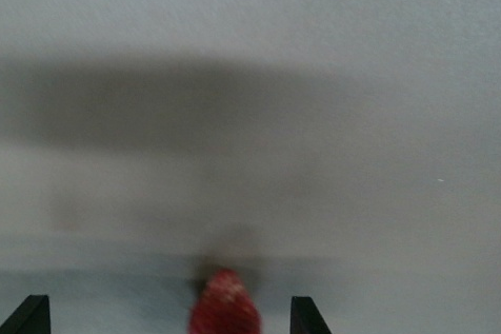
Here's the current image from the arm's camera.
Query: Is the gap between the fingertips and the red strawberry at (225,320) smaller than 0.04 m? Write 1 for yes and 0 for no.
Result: 1
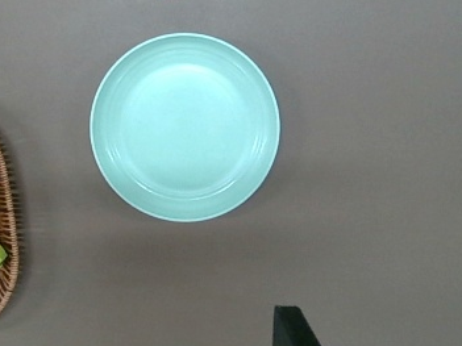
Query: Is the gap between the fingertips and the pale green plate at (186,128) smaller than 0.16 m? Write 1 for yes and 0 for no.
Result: 0
